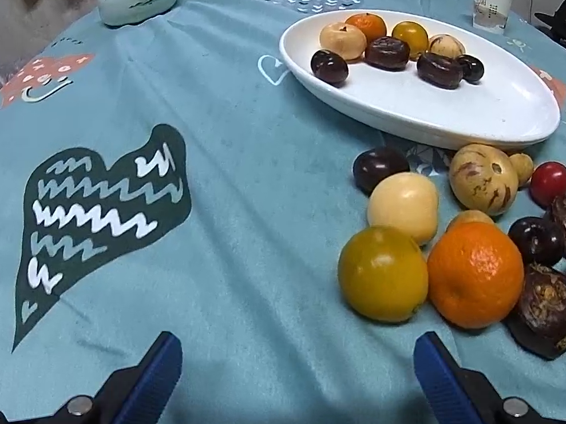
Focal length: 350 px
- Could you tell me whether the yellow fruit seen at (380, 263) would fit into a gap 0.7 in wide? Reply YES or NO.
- NO
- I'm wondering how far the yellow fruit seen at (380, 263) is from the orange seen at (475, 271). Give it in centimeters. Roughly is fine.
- 4 cm
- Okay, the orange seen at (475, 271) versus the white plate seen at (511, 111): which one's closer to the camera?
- the orange
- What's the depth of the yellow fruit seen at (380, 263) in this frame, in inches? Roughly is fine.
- 5 in
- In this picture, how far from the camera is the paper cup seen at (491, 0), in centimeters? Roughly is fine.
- 37 cm
